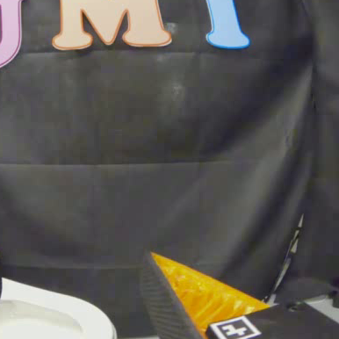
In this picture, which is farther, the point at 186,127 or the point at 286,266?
the point at 286,266

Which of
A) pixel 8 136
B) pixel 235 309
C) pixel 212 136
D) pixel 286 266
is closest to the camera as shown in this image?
pixel 235 309

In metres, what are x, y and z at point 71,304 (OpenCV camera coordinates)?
(-0.174, 0.322, 0.503)

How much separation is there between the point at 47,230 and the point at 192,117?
22.76 inches

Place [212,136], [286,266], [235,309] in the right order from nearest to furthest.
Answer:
[235,309] < [212,136] < [286,266]

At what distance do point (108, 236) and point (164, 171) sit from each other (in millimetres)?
281

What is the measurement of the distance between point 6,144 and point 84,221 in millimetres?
348

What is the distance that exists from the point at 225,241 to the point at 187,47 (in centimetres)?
70.4

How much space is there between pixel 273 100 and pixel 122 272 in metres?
0.798

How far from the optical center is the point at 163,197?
86.3 centimetres

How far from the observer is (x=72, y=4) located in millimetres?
666

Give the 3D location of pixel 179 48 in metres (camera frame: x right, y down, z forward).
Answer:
(0.050, -0.397, 0.779)

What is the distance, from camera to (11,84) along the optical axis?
686 millimetres

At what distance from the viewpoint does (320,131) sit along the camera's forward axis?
920 mm

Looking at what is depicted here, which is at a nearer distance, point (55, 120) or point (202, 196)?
point (55, 120)

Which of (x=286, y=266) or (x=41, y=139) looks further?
(x=286, y=266)

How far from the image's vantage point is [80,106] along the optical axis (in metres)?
0.749

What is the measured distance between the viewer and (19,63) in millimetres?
679

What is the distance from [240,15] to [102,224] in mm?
878

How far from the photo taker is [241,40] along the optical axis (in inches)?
32.07

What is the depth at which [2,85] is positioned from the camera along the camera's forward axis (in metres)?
0.681

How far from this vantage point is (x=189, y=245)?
2.977 feet

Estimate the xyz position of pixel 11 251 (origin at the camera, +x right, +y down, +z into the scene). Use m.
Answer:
(-0.479, 0.316, 0.784)
